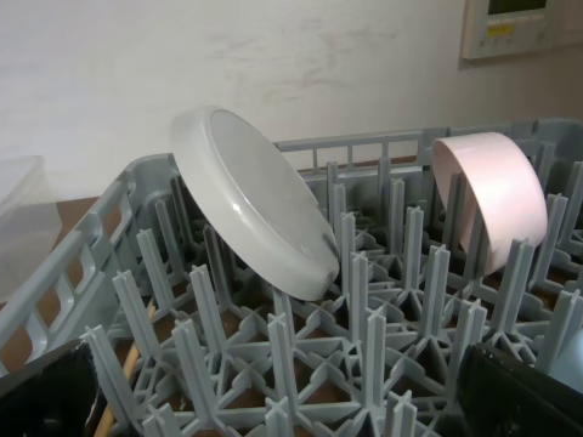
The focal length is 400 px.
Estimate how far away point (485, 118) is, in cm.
61.1
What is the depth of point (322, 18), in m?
0.53
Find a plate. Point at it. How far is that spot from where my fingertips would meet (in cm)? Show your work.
Where the fingertips would meet: at (277, 362), depth ≈ 9.5 cm
Plate: at (256, 199), depth ≈ 26.7 cm
Forward = object depth - fingertip depth = 26.7 - 9.5 = 17.2 cm
Right of the fingertips ≈ -1.4 cm
Down from the fingertips ≈ -4.7 cm
Distance = √(forward² + right² + down²) = √(17.2² + (-1.4)² + (-4.7)²) = 17.9 cm
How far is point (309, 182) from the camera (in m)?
0.44
